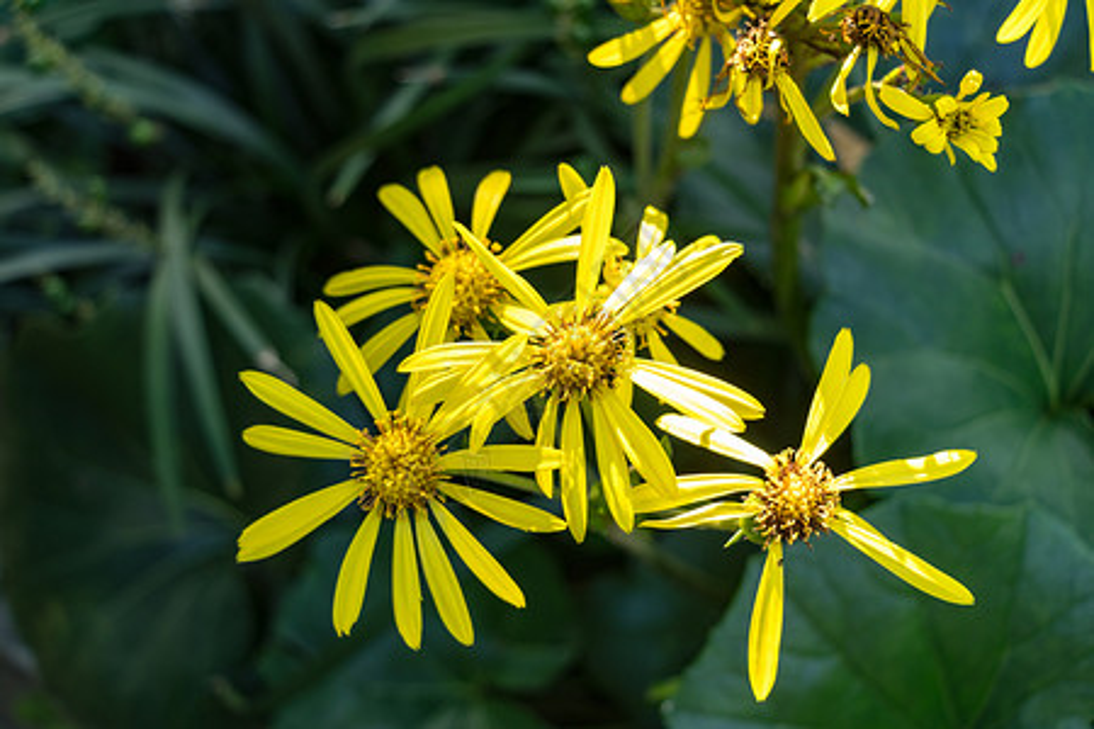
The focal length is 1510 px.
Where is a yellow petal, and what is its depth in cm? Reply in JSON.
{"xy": [767, 625], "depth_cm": 24.9}
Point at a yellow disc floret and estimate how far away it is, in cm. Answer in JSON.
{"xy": [397, 465], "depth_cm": 25.9}
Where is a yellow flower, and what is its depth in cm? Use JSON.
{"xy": [589, 368], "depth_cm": 25.0}
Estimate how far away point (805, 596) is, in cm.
29.8
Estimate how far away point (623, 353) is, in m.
0.25
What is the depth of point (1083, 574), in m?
0.29
